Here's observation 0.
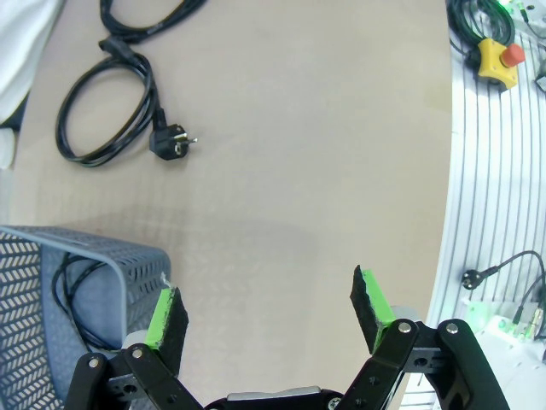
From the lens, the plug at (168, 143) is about 12.1 in away.
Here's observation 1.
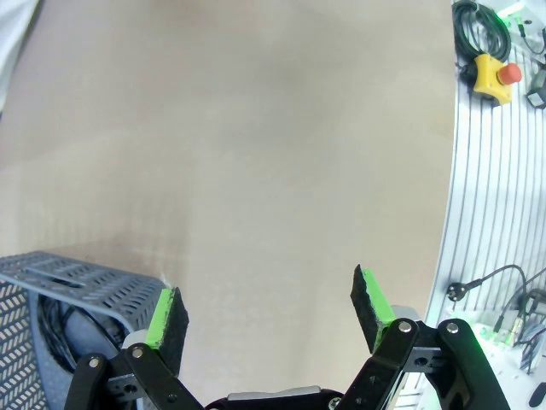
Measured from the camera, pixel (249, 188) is 12.6 in away.
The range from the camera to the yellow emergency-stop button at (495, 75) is 16.6 in.
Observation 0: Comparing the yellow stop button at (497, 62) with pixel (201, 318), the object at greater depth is the yellow stop button at (497, 62).
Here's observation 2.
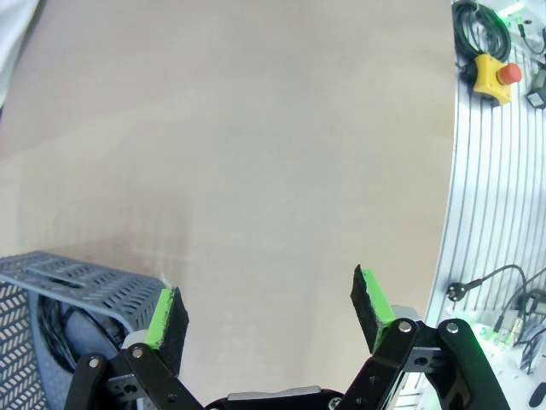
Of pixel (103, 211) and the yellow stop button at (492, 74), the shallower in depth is pixel (103, 211).
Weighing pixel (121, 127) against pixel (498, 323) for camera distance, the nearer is pixel (121, 127).
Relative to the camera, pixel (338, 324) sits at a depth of 13.1 in.
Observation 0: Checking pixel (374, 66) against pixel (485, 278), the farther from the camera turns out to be pixel (485, 278).
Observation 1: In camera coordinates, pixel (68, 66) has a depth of 11.6 in.
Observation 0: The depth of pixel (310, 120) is 13.0 in.
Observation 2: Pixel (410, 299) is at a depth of 13.3 in.
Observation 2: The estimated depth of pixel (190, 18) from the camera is 12.0 in.
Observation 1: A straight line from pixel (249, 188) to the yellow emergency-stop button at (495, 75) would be 19.4 in long.
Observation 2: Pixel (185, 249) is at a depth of 12.5 in.
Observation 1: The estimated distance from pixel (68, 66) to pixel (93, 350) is 14.0 in.
